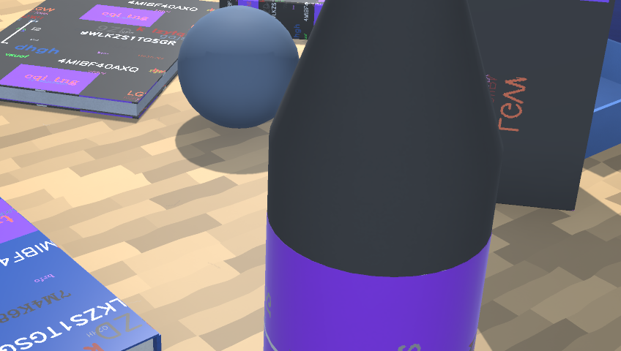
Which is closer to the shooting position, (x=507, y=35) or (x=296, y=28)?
(x=507, y=35)

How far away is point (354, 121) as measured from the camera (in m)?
0.23

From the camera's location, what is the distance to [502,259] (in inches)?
18.18

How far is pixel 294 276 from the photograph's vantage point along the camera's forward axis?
9.89 inches

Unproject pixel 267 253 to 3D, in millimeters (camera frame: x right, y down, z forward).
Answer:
(-11, 21, 265)

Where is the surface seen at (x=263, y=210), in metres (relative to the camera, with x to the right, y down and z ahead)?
(-0.023, 0.017, 0.492)

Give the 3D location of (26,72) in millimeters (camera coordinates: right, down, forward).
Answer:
(-173, -63, 605)

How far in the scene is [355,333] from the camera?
24.9cm

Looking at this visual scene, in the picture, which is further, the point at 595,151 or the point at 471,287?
the point at 595,151

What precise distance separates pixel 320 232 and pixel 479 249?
0.04 meters

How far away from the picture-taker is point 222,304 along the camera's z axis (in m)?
0.42

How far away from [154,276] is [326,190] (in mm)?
221

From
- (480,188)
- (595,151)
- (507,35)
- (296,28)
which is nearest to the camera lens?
(480,188)

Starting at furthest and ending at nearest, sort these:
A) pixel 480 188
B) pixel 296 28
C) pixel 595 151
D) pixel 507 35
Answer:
pixel 296 28 > pixel 595 151 > pixel 507 35 > pixel 480 188

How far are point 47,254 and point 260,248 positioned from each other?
0.10m

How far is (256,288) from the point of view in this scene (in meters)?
0.43

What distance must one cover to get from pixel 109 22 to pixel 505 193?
0.32 meters

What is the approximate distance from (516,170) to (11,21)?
398 mm

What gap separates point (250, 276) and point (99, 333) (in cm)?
8.0

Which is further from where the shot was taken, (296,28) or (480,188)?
(296,28)

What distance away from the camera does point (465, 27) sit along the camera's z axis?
9.11 inches

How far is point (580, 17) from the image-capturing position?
45.6cm

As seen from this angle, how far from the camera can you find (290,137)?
24.0 centimetres
